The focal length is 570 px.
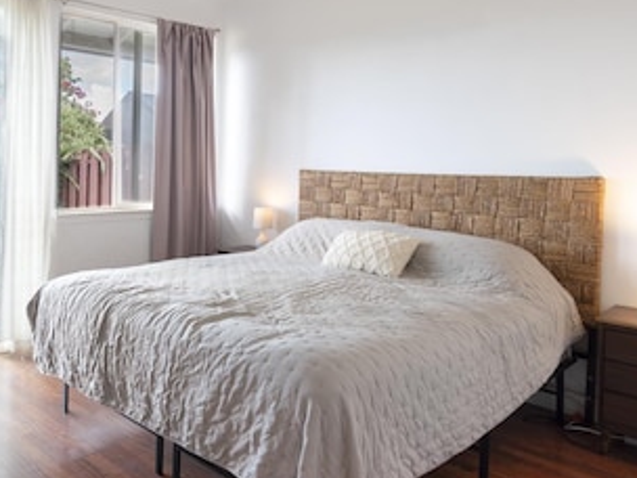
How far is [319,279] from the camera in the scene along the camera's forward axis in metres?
3.11

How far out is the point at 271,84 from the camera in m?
4.68

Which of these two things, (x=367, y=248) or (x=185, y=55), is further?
(x=185, y=55)

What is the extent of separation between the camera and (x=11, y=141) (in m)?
3.43

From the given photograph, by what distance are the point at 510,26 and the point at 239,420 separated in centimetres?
287

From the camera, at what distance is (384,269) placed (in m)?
3.36

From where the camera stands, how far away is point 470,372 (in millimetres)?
2381

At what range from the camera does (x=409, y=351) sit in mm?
2127

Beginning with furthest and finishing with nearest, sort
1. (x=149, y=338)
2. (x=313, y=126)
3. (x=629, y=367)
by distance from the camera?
1. (x=313, y=126)
2. (x=629, y=367)
3. (x=149, y=338)

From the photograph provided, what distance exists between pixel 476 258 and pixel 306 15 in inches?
91.3

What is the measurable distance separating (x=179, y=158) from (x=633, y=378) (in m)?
3.13

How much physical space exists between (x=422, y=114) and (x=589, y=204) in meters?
1.10

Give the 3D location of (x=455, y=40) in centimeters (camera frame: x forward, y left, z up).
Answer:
(381, -83, 127)

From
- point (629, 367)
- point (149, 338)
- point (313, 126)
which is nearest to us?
point (149, 338)

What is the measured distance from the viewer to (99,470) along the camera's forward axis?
2.42 meters

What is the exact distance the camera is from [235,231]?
5067 mm

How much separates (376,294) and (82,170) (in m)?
2.52

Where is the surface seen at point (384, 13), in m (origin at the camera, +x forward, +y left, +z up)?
(4.05, -0.43, 1.58)

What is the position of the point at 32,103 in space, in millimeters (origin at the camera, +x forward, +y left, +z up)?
(3466, 1910, 898)

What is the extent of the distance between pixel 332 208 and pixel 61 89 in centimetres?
220

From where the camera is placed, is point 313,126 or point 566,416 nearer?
point 566,416

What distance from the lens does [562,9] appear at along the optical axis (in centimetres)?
347
